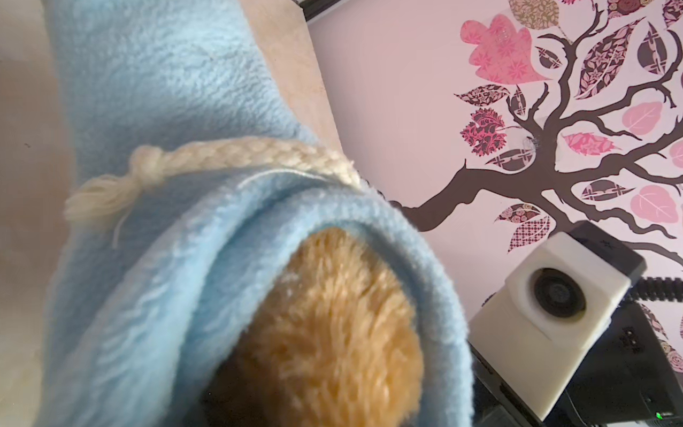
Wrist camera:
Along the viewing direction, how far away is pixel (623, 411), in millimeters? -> 218 mm, roughly.
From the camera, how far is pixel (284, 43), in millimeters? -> Somewhere near 639 mm.
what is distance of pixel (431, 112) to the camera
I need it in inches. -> Roughly 29.1 in from the viewpoint.
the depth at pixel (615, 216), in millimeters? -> Roughly 626 mm from the viewpoint.
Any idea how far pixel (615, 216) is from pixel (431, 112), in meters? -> They're about 0.367 m apart.
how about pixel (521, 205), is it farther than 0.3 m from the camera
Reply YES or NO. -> YES
